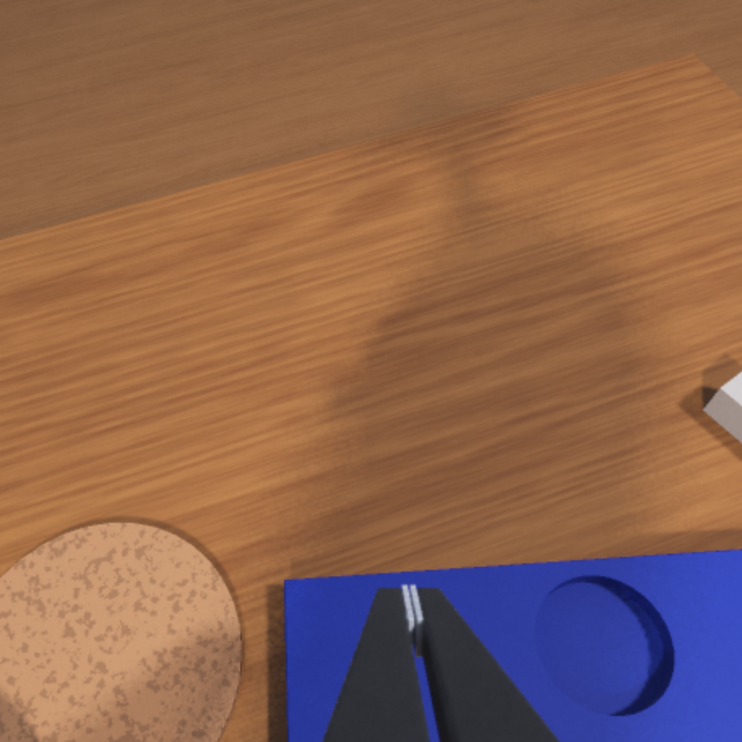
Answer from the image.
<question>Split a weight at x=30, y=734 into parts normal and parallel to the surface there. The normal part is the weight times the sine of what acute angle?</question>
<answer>about 90 degrees</answer>
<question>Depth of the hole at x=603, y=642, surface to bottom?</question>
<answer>about 8 mm</answer>
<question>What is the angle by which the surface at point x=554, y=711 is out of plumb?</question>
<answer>about 90 degrees</answer>
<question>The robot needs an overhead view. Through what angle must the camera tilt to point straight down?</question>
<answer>about 33 degrees</answer>
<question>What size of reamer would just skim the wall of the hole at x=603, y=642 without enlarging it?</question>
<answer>about 43 mm</answer>
